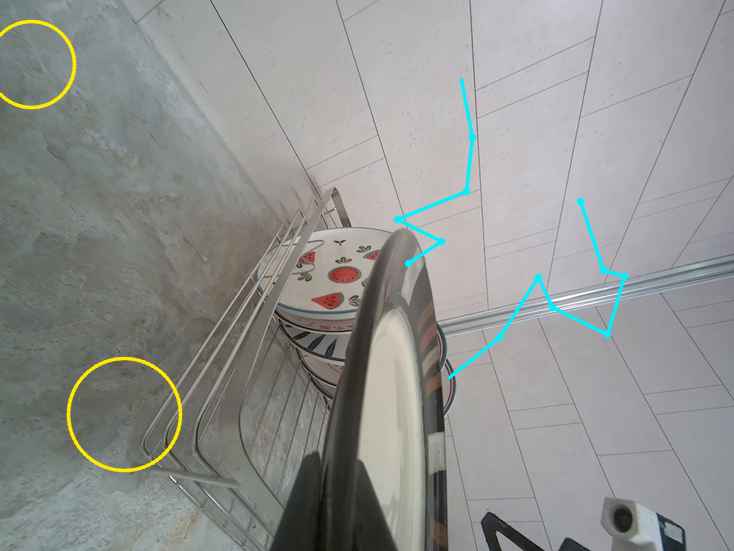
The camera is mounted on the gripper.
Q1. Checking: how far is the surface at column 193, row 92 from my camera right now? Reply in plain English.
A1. Approximately 38.3 centimeters.

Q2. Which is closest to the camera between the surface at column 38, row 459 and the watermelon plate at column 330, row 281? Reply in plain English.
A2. Pretty sure it's the surface at column 38, row 459.

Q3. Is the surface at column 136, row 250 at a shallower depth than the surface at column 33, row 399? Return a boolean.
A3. False

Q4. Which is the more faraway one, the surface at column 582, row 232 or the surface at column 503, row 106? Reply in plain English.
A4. That would be the surface at column 582, row 232.

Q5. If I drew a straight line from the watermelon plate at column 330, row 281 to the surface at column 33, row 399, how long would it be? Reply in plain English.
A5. The distance is about 26.6 centimeters.

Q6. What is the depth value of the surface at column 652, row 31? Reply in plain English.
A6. 42.3 centimeters, roughly.

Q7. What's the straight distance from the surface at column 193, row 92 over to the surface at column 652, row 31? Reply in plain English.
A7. Around 55.2 centimeters.

